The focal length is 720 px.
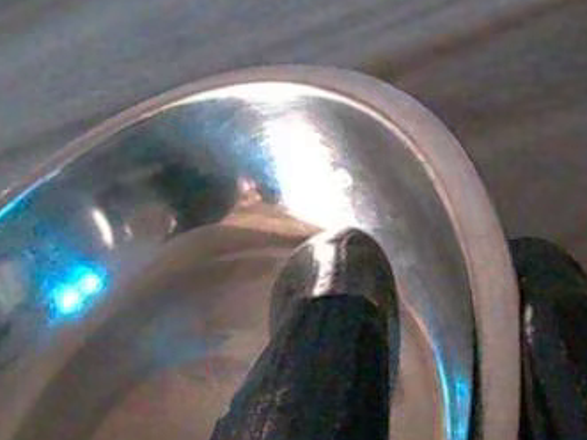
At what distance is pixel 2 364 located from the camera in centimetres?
17.9

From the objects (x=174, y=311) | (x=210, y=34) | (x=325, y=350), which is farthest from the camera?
(x=210, y=34)

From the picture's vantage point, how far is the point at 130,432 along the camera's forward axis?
163 mm

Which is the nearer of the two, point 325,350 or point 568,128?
point 325,350

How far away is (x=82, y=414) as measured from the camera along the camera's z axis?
0.17 meters

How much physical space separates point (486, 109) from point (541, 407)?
0.09 meters

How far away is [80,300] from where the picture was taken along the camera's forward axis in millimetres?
184

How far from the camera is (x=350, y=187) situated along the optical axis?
14.6cm

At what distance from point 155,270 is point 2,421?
0.158 feet

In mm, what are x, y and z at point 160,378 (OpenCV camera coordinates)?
(-30, 36, 167)

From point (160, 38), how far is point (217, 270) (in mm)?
96

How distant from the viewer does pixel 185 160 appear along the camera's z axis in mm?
171

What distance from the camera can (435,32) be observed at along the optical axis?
17.0 centimetres

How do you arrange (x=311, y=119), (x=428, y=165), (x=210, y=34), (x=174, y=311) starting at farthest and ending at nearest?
(x=210, y=34)
(x=174, y=311)
(x=311, y=119)
(x=428, y=165)

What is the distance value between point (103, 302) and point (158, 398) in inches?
1.25

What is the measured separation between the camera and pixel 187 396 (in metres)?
0.16

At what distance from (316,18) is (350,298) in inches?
5.40

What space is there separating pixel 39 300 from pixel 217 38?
0.293ft

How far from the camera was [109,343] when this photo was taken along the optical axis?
178 mm

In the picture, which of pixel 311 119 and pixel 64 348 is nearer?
pixel 311 119

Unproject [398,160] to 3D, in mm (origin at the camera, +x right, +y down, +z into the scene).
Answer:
(18, -10, 124)

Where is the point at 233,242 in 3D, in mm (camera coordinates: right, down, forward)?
(-14, 5, 172)
